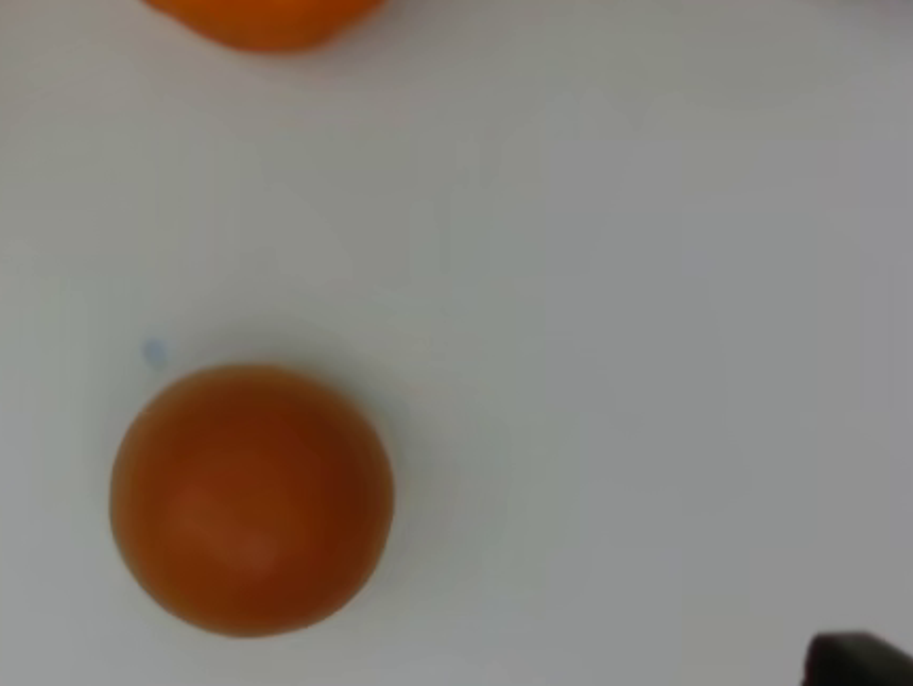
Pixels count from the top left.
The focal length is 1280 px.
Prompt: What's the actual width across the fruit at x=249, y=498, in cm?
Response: Approximately 6.5 cm.

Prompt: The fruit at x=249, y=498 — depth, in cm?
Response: I'd say 27.8 cm.

